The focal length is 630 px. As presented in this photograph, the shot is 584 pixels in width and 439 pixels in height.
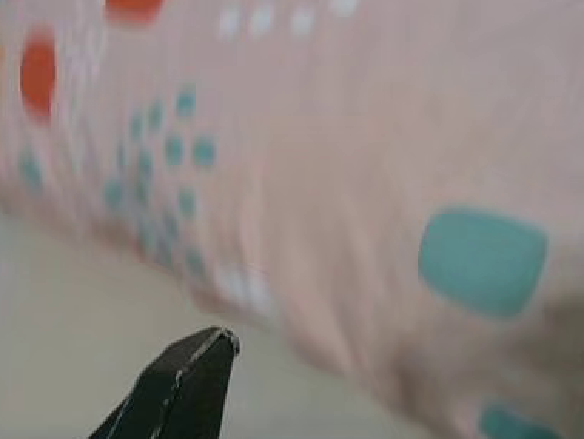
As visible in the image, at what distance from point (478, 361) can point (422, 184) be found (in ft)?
0.18

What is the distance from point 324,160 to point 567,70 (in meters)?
0.08

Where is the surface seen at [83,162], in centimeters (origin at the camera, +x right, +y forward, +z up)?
(-10.7, 34.3, 2.9)

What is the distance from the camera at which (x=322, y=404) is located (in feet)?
1.18

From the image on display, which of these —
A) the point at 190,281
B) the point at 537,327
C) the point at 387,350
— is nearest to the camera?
the point at 537,327

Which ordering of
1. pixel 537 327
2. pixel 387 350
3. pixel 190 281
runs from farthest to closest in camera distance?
pixel 190 281
pixel 387 350
pixel 537 327

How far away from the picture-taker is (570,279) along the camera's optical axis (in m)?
0.16

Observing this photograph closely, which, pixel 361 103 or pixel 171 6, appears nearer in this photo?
pixel 361 103

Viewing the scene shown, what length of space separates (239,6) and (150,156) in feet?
0.25

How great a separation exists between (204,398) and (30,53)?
34.9cm

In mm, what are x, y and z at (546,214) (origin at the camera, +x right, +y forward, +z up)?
(72, 169, 1)

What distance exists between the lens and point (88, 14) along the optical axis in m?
0.35

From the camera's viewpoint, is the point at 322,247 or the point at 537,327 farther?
the point at 322,247

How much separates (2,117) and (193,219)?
0.741 ft

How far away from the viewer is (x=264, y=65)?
0.797 ft

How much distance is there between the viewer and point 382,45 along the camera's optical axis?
211mm

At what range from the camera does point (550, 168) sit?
171mm

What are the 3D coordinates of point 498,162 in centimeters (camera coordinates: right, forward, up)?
(6.1, 18.0, 1.7)

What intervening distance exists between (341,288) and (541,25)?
0.344ft

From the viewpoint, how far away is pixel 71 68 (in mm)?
352

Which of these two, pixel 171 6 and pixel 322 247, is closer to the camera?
pixel 322 247

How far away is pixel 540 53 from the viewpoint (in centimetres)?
18.0

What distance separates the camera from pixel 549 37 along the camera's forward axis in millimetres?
180
